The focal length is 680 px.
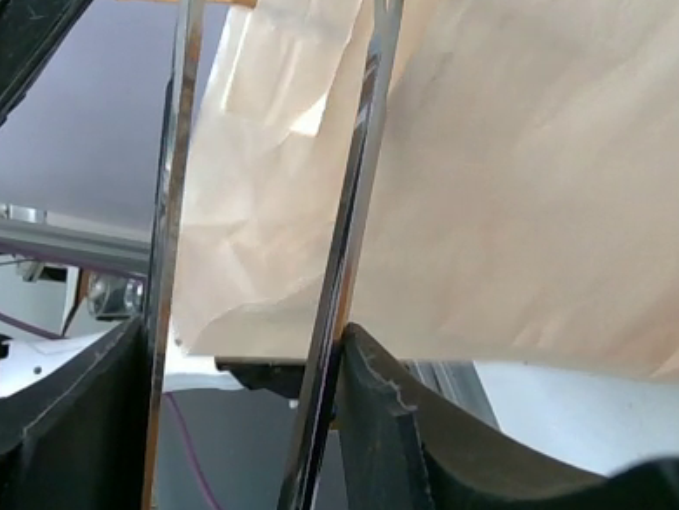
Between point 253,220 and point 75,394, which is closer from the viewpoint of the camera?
point 75,394

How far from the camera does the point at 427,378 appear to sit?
1.850ft

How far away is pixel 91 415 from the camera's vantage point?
0.320 feet

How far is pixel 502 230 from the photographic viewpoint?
21.5 centimetres

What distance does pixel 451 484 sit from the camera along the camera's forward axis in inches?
2.64

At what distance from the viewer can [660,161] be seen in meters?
0.218

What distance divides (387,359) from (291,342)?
0.123 m

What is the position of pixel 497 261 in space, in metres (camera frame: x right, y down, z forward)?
(0.049, 0.002, 0.223)

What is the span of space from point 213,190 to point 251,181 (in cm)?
1.5

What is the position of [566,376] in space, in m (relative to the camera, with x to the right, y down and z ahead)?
(0.147, 0.080, 0.462)

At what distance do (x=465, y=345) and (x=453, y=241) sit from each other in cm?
4.6

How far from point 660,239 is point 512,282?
5.2cm

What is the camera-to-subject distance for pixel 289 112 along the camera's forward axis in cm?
24.9

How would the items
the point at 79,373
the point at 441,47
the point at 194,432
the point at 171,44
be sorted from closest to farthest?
the point at 79,373 → the point at 441,47 → the point at 171,44 → the point at 194,432

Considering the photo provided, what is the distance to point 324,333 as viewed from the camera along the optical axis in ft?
0.460

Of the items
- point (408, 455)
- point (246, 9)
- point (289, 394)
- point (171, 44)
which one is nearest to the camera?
point (408, 455)

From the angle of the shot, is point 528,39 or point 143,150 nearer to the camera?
point 528,39

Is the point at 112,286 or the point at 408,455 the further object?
the point at 112,286

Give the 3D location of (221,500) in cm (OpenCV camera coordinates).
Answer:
(-13.7, 28.5, 77.9)

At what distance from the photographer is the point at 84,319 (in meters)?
1.132

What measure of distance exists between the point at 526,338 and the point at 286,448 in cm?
49.4

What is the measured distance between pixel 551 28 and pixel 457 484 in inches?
5.86

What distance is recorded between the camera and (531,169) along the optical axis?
20.5cm
